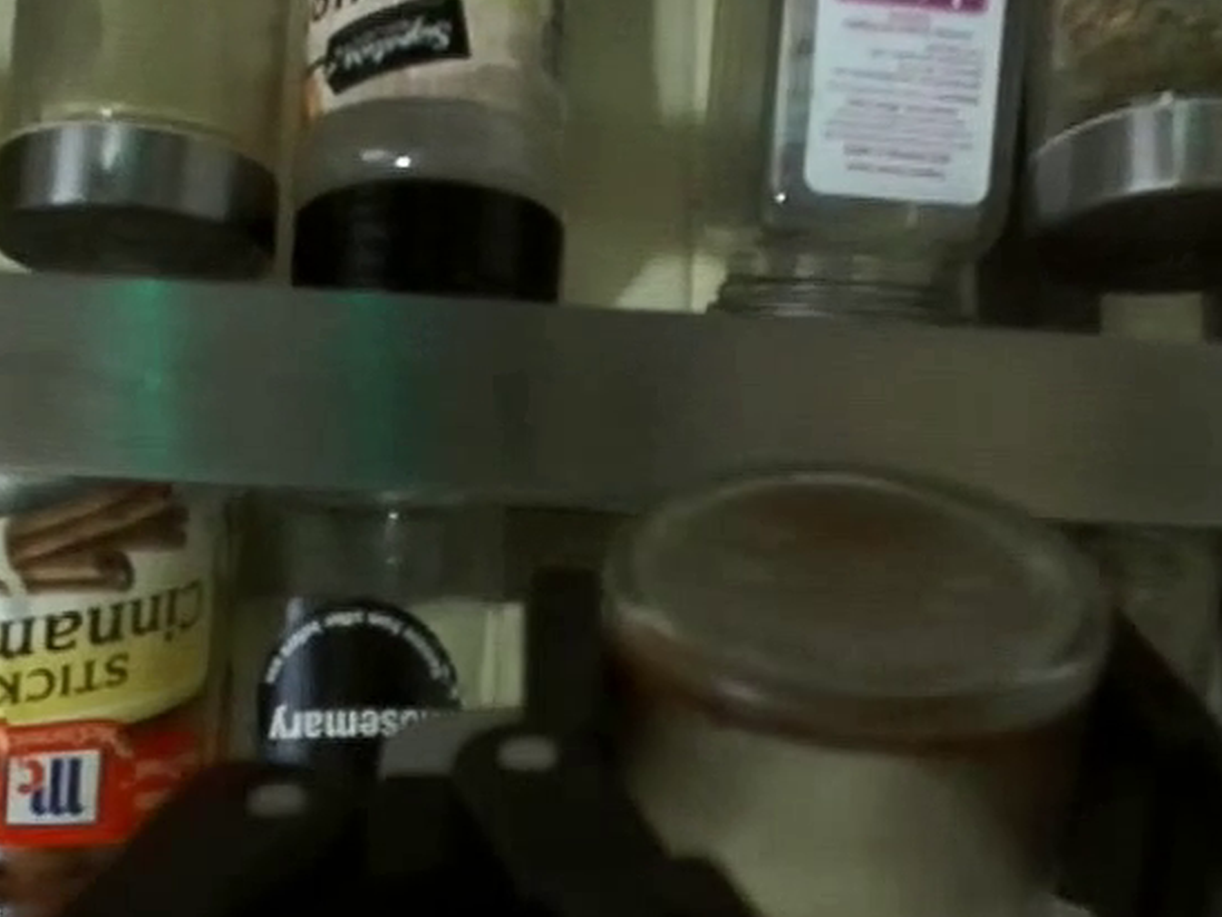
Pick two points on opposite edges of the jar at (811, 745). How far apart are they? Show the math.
Real span ~ 3.9 cm
Opposite edges: (630, 705), (1069, 803)
Span in the image = sqrt((1069 - 630)**2 + (803 - 705)**2) = 450 px
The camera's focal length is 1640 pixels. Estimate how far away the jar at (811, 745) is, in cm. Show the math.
Distance from the camera = focal length * real span / span in the image = 1640 * 3.9 / 450 = 14.2 cm
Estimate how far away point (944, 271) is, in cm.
26.1
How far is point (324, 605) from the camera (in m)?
0.22
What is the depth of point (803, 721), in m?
0.14
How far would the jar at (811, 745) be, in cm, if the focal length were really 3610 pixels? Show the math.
Distance from the camera = focal length * real span / span in the image = 3610 * 3.9 / 450 = 31.3 cm
